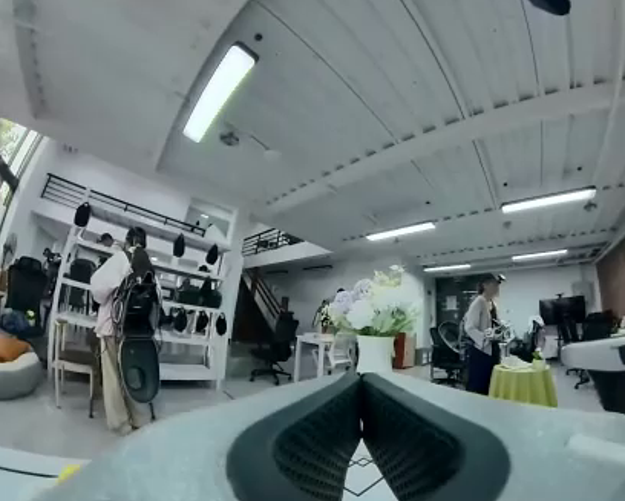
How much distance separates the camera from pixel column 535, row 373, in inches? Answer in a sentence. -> Pixel column 535, row 373 is at a depth of 45.5 in.
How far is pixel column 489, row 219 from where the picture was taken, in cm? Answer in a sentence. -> In this image, the depth of pixel column 489, row 219 is roughly 327.7 cm.
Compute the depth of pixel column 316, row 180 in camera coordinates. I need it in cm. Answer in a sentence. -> The camera sees pixel column 316, row 180 at a depth of 321.8 cm.
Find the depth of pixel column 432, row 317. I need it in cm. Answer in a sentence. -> The camera sees pixel column 432, row 317 at a depth of 465.8 cm.
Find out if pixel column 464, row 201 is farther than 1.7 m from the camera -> yep
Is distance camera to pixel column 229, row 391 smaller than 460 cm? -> yep
